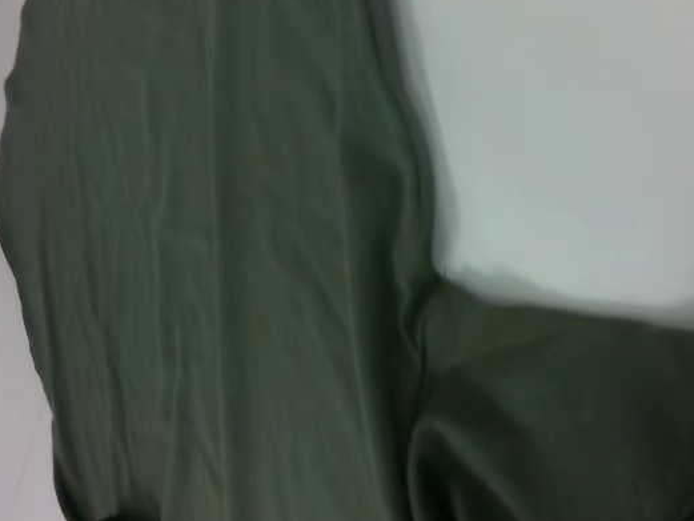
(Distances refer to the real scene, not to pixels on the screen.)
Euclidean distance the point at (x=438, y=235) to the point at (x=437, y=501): 8 cm.
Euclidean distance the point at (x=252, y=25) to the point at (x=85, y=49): 22 cm.
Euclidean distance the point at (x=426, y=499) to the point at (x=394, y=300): 6 cm.
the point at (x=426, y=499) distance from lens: 24 cm.
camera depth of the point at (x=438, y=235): 25 cm.
